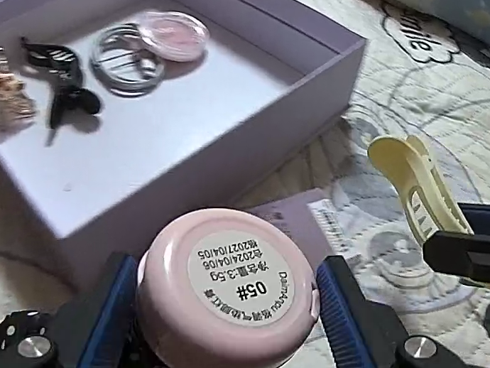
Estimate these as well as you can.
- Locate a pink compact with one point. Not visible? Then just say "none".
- [172, 34]
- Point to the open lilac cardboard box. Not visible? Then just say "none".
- [225, 132]
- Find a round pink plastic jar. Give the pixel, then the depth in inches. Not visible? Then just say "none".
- [225, 302], 4.0in
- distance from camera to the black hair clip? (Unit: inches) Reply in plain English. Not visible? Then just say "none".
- The black hair clip appears at a camera distance of 10.8in.
